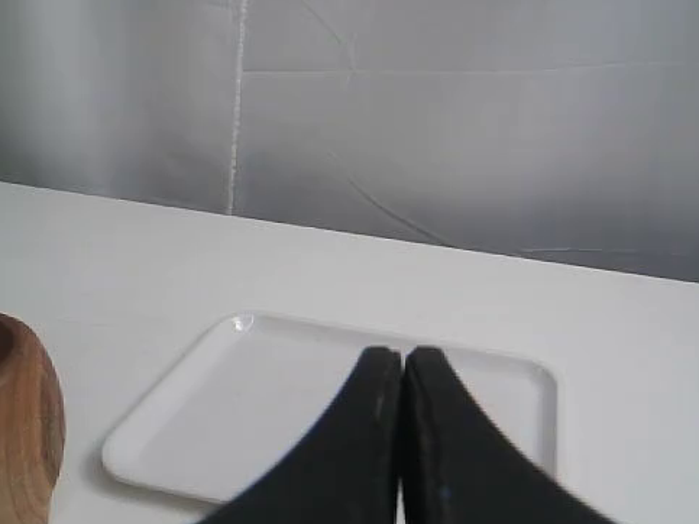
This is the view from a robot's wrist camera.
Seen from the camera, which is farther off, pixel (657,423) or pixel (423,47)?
pixel (423,47)
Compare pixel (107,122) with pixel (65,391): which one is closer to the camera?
pixel (65,391)
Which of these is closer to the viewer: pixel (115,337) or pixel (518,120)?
pixel (115,337)
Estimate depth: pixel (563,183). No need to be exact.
77 cm
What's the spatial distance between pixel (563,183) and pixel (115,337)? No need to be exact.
49 cm
